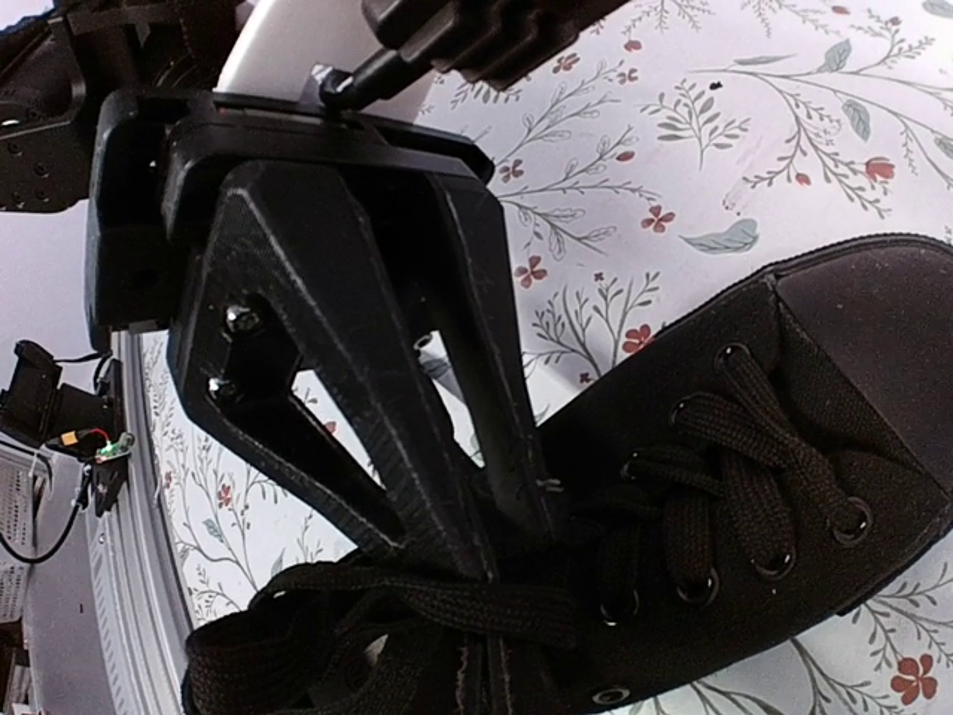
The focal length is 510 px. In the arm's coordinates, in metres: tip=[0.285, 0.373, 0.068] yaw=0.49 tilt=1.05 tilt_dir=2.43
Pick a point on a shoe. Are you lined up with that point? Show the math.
Shoe: pixel (755, 469)
Where the gripper would land, going straight down: (591, 606)
Offset right in the picture ≈ 0.055 m
Offset up in the picture ≈ 0.023 m
Picture right, in the arm's axes = (cos(yaw), sin(yaw)) = (cos(0.49), sin(0.49)) = (0.882, 0.471)
Picture up, in the arm's axes = (-sin(yaw), cos(yaw)) = (-0.471, 0.882)
Move = offset right * picture right + offset up * picture up = 0.055 * (0.882, 0.471) + 0.023 * (-0.471, 0.882) = (0.038, 0.046) m
Target = tip + move = (0.285, 0.373) + (0.038, 0.046) = (0.323, 0.419) m
Length of the move = sqrt(0.038^2 + 0.046^2) = 0.060 m
Lined up (within 0.02 m)? 0.060 >= 0.02, so no
